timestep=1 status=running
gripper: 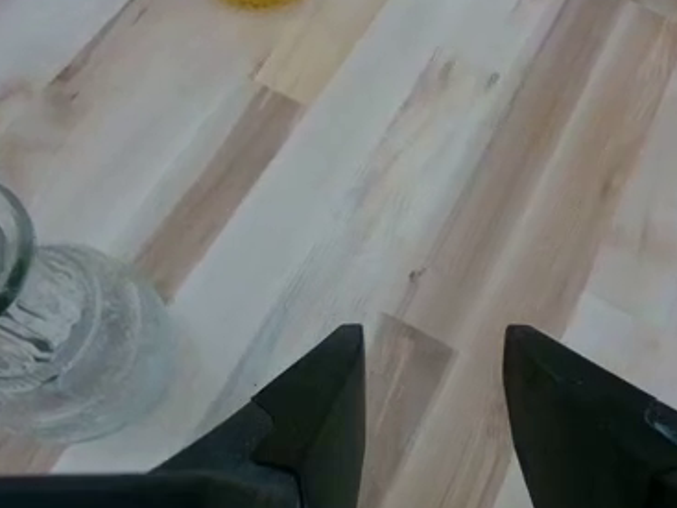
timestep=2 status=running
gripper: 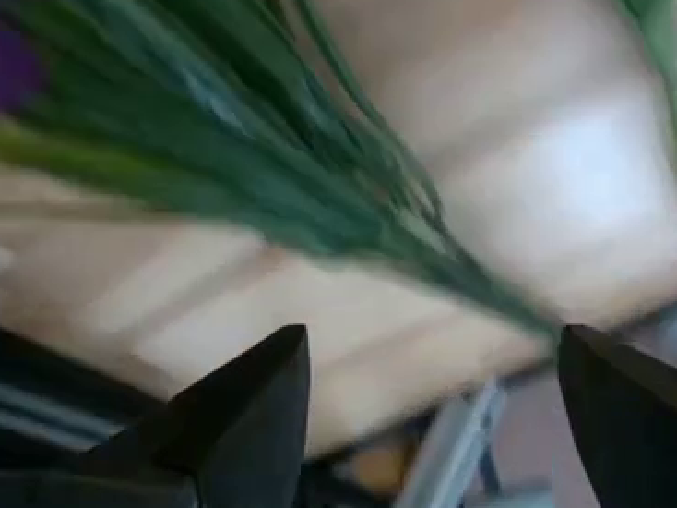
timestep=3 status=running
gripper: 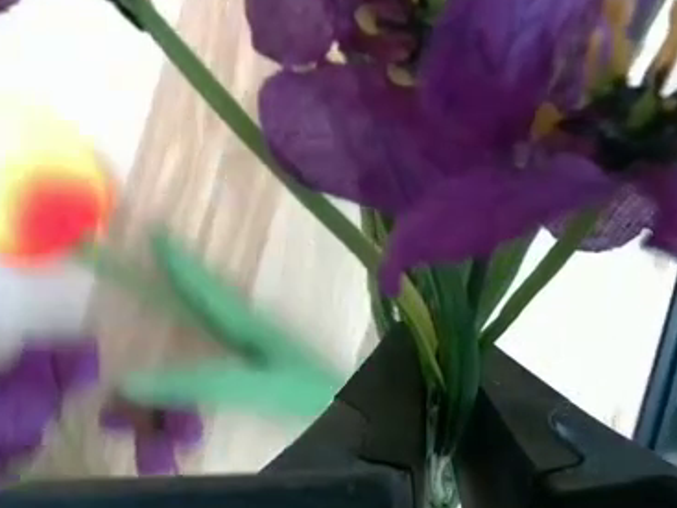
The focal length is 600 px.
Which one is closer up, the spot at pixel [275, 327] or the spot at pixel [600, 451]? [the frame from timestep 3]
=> the spot at pixel [600, 451]
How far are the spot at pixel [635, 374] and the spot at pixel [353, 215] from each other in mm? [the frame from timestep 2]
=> roughly 101 mm
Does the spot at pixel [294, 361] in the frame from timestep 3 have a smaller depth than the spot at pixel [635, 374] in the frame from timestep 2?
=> no
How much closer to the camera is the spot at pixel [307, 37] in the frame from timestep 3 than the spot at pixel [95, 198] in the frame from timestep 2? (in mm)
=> 89 mm
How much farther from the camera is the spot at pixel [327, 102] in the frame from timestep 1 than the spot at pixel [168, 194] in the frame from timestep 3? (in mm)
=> 152 mm
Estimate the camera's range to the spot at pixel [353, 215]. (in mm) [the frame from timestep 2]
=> roughly 170 mm
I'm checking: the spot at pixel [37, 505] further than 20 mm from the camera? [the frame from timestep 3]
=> yes
